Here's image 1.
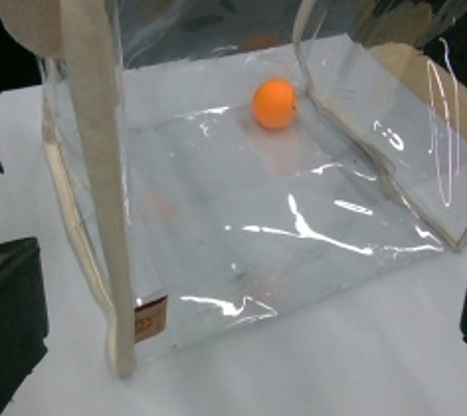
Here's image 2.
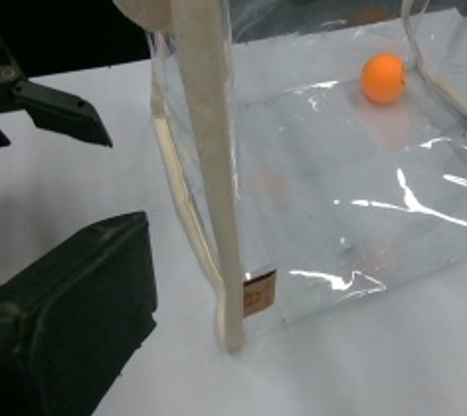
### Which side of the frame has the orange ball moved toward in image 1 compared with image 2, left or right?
left

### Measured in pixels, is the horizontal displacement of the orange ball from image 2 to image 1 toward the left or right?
left

